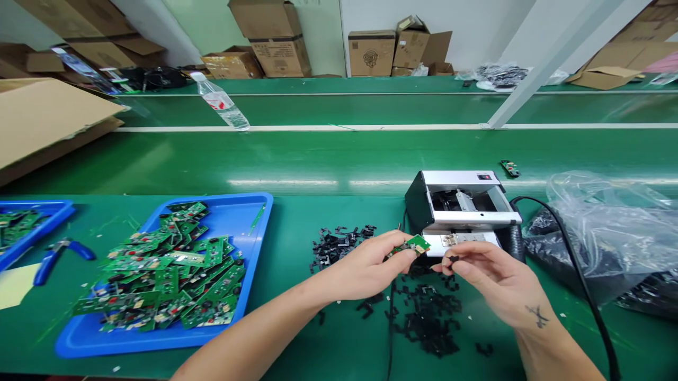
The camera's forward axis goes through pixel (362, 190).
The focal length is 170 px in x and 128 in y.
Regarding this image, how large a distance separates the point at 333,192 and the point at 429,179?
0.848 ft

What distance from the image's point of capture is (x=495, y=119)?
0.620m

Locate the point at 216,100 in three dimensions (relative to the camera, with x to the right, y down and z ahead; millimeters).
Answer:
(-478, -391, 545)

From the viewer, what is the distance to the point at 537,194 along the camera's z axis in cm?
43.5

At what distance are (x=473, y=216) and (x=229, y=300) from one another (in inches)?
17.52

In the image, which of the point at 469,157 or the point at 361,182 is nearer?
the point at 361,182

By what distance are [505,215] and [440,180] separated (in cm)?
11.1

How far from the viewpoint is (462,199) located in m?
0.277

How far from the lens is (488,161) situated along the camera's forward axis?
0.533 m

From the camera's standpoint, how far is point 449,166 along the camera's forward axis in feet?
1.697

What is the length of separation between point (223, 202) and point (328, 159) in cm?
32.1

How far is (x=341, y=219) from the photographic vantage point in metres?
0.395

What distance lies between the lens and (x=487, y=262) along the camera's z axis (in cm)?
20.9

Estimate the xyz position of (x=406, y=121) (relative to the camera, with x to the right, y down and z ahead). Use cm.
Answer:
(33.8, -67.8, 123.8)

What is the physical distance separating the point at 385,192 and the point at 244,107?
1.591 meters

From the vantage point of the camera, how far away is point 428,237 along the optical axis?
0.288 metres

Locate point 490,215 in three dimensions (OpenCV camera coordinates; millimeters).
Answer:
(188, 48, 242)

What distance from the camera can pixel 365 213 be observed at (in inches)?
15.86

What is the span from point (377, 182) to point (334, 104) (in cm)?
110.3
